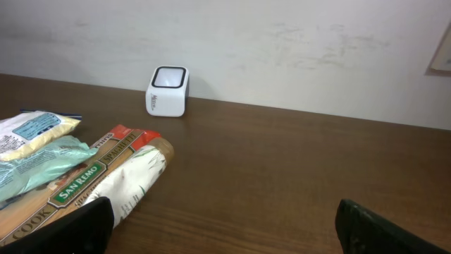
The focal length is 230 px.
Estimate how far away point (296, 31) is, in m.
0.53
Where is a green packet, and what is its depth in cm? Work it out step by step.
Position in the image: (27, 172)
Opposite edges: (39, 149), (50, 180)
Span in pixels = √((50 − 39)² + (180 − 149)²) = 33 px
Actual span ≈ 4.2 cm
Depth = focal length × actual span ÷ span in pixels = 230 × 4.2 ÷ 33 = 29.3 cm
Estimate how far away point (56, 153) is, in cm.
29.4
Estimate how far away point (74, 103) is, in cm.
58.6
